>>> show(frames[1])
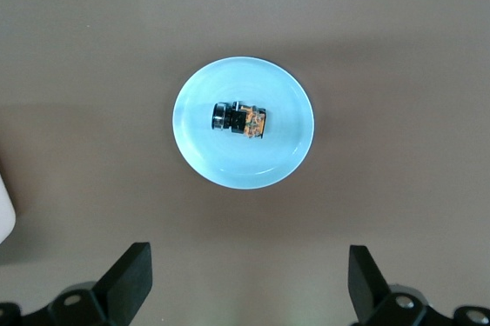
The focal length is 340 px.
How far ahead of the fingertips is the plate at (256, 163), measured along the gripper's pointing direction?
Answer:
31.7 centimetres
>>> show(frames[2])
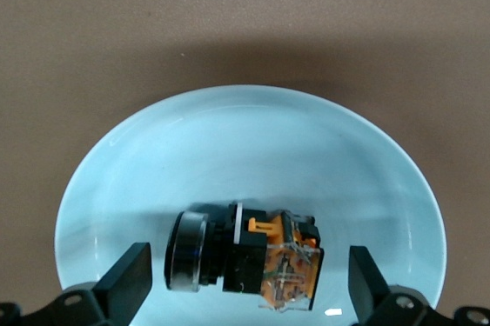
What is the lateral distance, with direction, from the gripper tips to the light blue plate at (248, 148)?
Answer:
0.2 centimetres to the left
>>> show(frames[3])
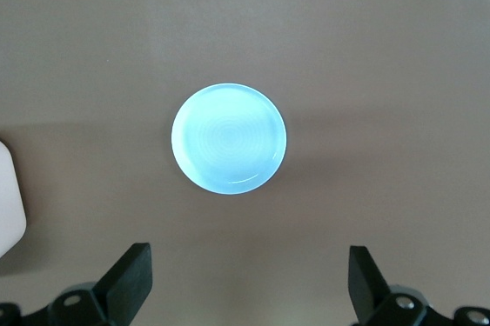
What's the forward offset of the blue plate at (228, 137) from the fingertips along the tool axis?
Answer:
40.2 centimetres
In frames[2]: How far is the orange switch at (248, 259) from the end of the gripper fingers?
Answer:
1.7 centimetres
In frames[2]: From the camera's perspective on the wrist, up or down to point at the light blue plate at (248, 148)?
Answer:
up
